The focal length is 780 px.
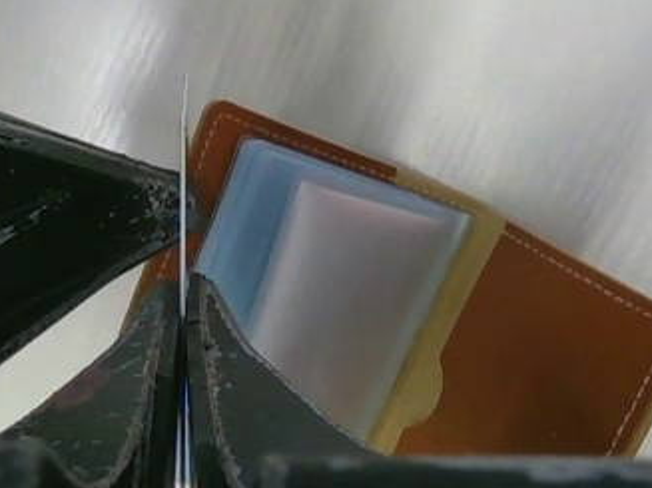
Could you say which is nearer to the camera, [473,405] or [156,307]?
[156,307]

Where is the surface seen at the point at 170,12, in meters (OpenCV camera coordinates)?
(-0.050, -0.075, 0.245)

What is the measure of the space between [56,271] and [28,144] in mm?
30

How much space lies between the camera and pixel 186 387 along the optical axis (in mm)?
97

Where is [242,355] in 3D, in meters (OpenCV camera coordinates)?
(-0.011, 0.015, 0.105)

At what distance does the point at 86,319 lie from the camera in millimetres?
262

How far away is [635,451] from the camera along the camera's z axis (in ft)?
0.721

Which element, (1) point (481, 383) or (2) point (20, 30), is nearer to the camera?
(1) point (481, 383)

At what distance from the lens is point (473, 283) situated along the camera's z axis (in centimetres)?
22.3

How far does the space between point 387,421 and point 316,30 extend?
4.53 inches

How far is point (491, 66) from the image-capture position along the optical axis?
22.3 centimetres

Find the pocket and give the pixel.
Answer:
(339, 277)

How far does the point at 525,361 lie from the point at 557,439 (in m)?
0.022

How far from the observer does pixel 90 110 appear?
0.255 m

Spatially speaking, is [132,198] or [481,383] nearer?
[132,198]

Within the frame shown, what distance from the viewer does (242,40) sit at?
0.240 m

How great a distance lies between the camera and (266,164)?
187mm

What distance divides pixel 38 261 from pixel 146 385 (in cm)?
8.5
